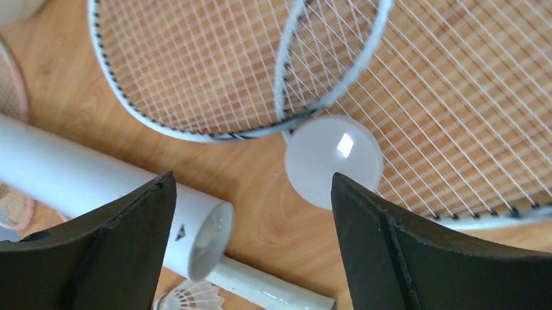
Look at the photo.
Sweeping your eyes across this photo in one direction, from which side, left or right, should you start so that the white racquet handle @ (276, 295) is seen before the white tube @ (69, 176)? Right
In a mirrored, selfie-style preview of this shot, which way from the white tube @ (69, 176) is the white racquet handle @ (276, 295): right or left? Left
Which of the white racquet handle @ (276, 295) or the white tube @ (69, 176) would a wiper moving downward from the image's top border reach sooner? The white tube
